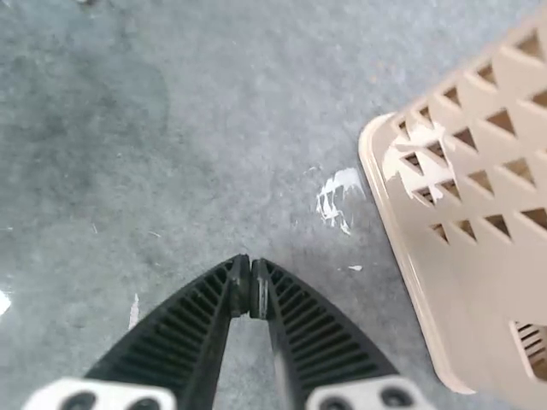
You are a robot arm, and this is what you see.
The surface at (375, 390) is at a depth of 0.075 m.
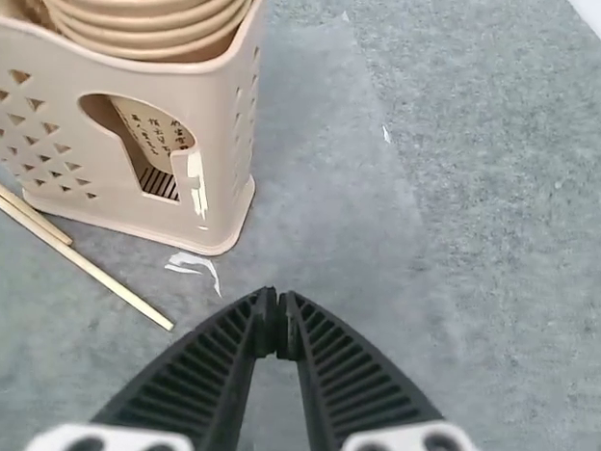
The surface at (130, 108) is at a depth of 0.179 m.
